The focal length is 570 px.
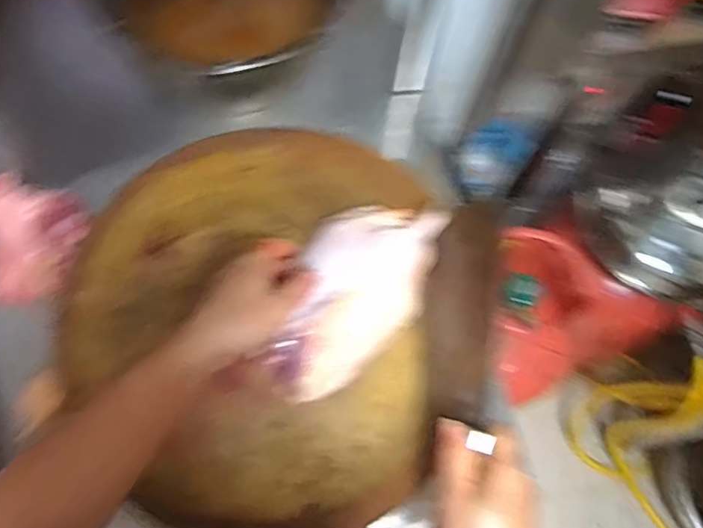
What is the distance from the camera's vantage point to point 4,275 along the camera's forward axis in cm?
62.7

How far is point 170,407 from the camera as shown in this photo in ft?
1.28

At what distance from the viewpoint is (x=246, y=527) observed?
1.549 feet

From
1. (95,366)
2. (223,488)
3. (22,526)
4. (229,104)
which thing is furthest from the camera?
(229,104)

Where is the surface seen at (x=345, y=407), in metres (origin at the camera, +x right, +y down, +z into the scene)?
(-0.006, 0.123, 0.503)

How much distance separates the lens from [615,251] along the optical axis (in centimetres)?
107.3

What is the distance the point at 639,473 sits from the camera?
4.447 feet

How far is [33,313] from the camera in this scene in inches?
25.22

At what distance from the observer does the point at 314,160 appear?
2.006 ft

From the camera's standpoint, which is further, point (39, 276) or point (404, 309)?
point (39, 276)

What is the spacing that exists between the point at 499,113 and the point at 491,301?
3.263 ft

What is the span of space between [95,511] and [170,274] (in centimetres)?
23.9

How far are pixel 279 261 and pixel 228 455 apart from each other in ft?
0.56

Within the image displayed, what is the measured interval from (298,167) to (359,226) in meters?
0.12

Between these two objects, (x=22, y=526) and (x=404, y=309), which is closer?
(x=22, y=526)

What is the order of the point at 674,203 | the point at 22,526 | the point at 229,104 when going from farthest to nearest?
the point at 674,203
the point at 229,104
the point at 22,526

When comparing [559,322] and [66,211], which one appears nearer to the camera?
[66,211]

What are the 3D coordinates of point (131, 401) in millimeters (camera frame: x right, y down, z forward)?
(-145, 90, 371)

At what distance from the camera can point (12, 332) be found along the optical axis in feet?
2.09

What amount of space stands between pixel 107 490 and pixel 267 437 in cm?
15.4

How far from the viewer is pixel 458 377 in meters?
0.48

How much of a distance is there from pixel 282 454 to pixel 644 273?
835mm

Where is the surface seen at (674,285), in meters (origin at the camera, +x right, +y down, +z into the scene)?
(0.567, 0.035, 1.049)
